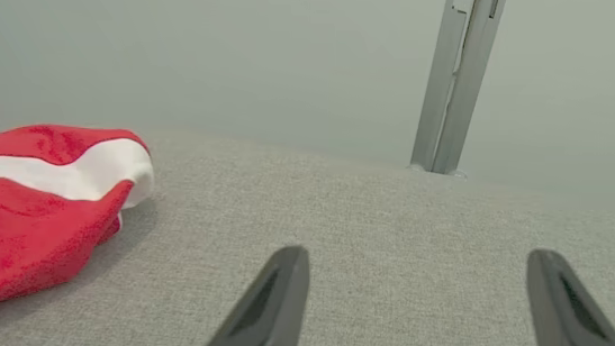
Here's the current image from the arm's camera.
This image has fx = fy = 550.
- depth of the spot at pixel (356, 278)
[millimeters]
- 309 mm
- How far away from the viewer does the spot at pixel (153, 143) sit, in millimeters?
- 463 mm
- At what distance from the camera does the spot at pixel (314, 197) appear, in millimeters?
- 396 mm
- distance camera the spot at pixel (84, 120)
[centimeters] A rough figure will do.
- 82 cm
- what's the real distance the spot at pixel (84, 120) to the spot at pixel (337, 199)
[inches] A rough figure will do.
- 21 in
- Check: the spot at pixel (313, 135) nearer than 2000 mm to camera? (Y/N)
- Y
